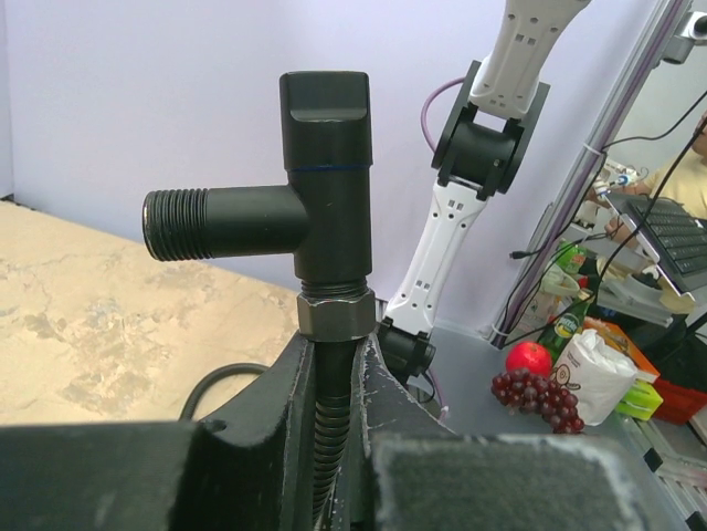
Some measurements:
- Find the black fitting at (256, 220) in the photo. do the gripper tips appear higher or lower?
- lower
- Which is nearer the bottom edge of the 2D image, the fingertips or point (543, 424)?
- point (543, 424)
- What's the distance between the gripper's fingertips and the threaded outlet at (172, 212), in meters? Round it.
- ~0.07 m
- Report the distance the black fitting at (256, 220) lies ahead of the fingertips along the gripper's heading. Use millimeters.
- ~8 mm
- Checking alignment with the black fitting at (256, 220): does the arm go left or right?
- left
